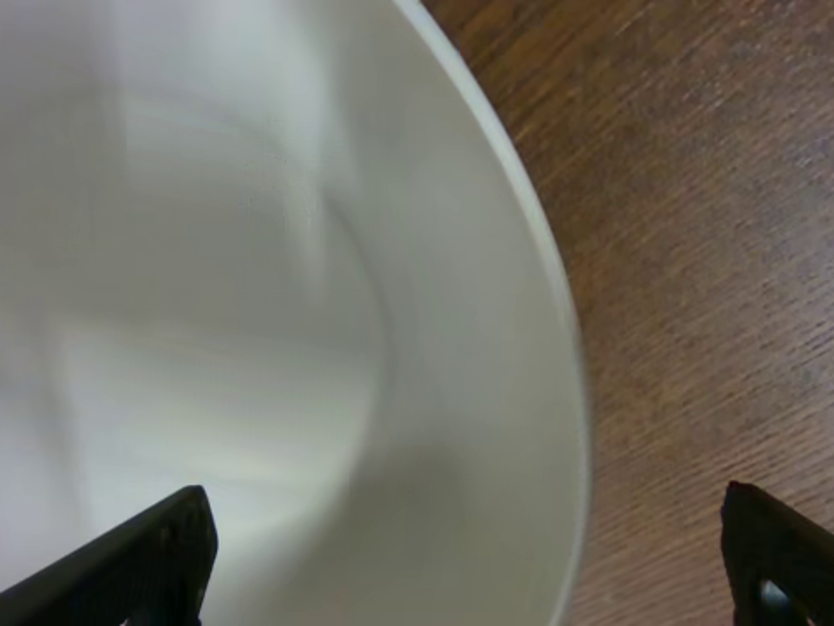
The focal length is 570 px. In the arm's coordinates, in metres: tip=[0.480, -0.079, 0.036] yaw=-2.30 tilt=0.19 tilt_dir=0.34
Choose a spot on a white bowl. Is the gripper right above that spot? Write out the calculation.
White bowl: pixel (238, 303)
Spot straight below the gripper: (483, 409)
Gap right in the image ~ -0.060 m
Gap up in the image ~ 0.021 m
Image right, in the arm's axes = (cos(yaw), sin(yaw)) = (cos(-2.30), sin(-2.30)) = (-0.666, -0.746)
Image up, in the arm's axes = (-sin(yaw), cos(yaw)) = (0.746, -0.666)
Move = gap right * image right + gap up * image up = -0.060 * (-0.666, -0.746) + 0.021 * (0.746, -0.666) = (0.056, 0.031) m
Goal = tip + move = (0.480, -0.079) + (0.056, 0.031) = (0.536, -0.048) m
Distance to move = sqrt(0.056**2 + 0.031**2) = 0.064 m
Lined up (within 0.02 m)? 0.064 >= 0.02, so no
